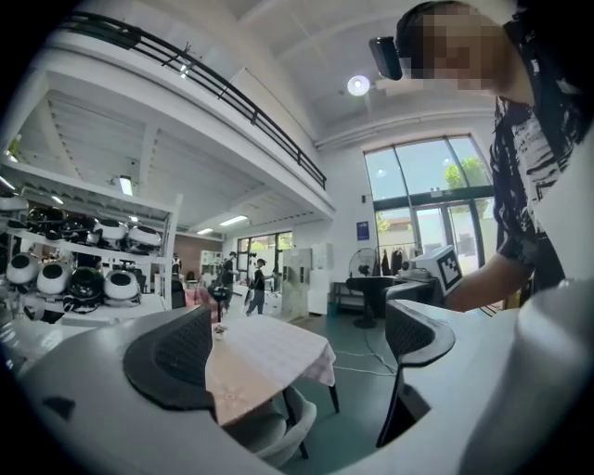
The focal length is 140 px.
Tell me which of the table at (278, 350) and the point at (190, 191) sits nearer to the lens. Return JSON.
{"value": "table at (278, 350)"}

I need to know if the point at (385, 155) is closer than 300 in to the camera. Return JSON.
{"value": true}

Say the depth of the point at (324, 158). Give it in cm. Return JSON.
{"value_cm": 448.0}

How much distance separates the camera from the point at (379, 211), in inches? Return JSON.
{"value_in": 139.8}

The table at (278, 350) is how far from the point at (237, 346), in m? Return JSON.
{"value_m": 0.219}

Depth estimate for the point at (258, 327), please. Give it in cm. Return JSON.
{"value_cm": 84.5}

